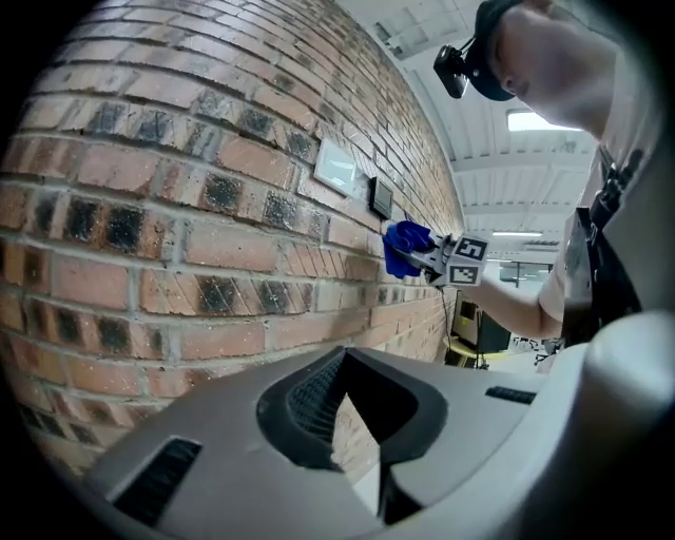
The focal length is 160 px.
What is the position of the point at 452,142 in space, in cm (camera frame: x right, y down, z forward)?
(146.9, -163.6, 146.6)

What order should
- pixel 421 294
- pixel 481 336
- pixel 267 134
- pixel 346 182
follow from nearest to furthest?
pixel 267 134
pixel 346 182
pixel 421 294
pixel 481 336

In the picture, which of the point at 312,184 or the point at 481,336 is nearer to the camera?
the point at 312,184

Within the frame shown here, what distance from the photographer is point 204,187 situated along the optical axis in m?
0.14

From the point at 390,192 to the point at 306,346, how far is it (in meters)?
0.42

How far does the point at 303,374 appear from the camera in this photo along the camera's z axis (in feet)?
0.23

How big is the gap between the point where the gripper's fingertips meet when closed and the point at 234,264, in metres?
0.16

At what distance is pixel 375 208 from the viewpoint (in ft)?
1.17

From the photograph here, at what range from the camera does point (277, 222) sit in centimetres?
21.1

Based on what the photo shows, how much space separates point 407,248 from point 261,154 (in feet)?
1.00

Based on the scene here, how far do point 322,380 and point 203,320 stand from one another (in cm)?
16.9

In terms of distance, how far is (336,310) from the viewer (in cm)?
30.4

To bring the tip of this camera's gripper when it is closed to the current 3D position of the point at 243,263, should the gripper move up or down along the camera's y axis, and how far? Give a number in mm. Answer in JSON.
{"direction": "up", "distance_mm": 61}

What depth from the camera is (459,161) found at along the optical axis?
171.3cm

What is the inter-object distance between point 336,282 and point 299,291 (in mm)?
82

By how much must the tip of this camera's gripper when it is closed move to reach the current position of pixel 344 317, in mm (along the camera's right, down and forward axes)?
(3, 48, 211)

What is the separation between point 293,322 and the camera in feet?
0.79

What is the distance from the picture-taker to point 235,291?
178mm

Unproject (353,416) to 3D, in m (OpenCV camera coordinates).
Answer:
(0.044, 0.445, 0.379)

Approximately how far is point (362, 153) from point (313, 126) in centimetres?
14.3

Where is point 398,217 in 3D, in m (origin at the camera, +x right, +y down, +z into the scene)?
(0.184, -0.161, 0.468)

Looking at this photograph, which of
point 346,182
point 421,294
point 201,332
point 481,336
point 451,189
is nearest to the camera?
point 201,332

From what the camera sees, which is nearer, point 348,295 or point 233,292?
point 233,292

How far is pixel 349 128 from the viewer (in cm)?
29.6

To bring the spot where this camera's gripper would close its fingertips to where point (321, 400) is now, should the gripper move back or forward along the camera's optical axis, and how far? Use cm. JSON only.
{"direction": "back", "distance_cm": 3.6}

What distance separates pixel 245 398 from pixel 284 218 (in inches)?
8.45
